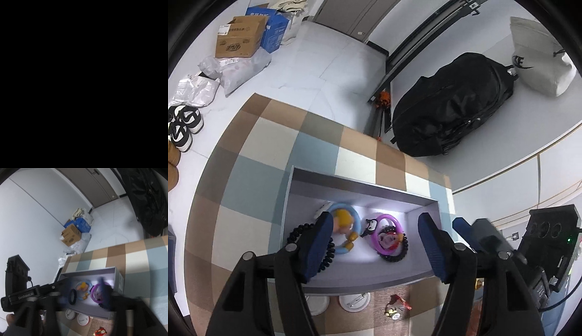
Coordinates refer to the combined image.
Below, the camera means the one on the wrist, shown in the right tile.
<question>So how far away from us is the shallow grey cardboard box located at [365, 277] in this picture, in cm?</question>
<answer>I'd estimate 16.4 cm.</answer>
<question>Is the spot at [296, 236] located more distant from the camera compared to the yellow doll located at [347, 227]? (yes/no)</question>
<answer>No.</answer>
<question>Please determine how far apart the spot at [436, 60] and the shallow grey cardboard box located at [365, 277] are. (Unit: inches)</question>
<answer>Estimated: 43.2 in.</answer>
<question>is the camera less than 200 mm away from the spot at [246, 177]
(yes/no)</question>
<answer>Yes.</answer>
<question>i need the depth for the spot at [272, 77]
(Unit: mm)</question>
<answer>About 671 mm.</answer>
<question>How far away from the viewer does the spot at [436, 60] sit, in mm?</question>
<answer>The spot at [436, 60] sits about 740 mm away.</answer>
